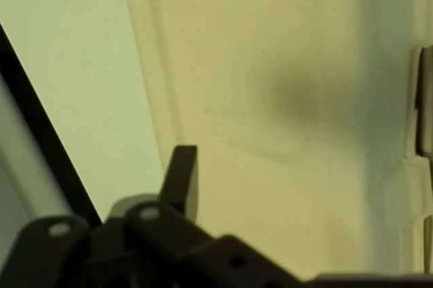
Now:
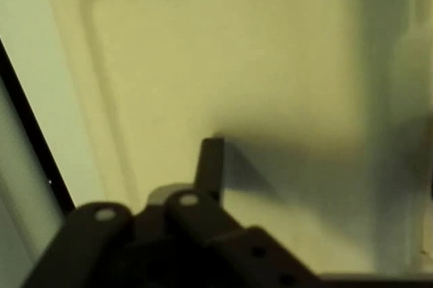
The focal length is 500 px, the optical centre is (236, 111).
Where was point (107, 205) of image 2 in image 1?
on the gripper
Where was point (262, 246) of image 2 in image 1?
on the gripper
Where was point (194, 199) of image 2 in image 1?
on the gripper
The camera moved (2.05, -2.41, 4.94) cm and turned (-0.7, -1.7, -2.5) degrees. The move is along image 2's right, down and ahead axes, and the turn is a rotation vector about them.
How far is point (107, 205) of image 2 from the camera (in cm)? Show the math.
Match in image 1: it moves with the camera, so can't triangulate
Depth ≈ 11.4 cm
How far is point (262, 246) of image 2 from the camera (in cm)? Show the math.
Match in image 1: it moves with the camera, so can't triangulate
Depth ≈ 9.5 cm
